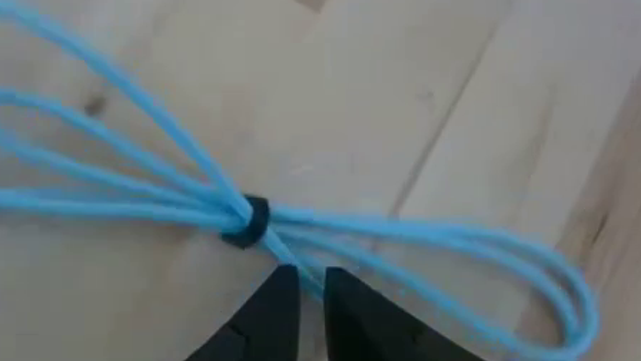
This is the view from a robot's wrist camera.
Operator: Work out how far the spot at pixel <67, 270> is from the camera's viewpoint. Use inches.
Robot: 4.0 in
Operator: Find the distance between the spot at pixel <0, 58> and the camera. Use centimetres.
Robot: 10.2 cm
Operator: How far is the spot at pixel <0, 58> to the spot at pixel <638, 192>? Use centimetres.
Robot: 16.9 cm
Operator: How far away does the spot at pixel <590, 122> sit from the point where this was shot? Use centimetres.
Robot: 13.9 cm
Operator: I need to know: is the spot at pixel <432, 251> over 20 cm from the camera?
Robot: no
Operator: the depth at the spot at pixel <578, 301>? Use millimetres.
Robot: 132 mm
